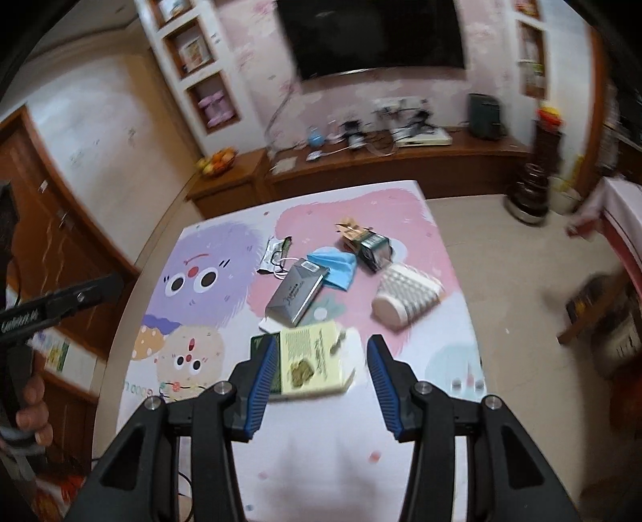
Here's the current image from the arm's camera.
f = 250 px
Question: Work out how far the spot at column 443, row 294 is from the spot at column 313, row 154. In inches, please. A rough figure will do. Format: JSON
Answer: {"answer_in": 51}

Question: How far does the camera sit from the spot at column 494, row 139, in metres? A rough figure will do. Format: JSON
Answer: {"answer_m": 1.10}

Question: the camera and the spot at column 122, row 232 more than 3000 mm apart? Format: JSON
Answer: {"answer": false}

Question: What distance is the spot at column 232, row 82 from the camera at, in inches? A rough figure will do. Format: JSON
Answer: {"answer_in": 42}

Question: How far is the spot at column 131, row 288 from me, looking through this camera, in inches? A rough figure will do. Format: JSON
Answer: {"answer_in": 67}

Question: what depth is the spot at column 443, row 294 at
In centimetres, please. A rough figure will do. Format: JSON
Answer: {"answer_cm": 33}

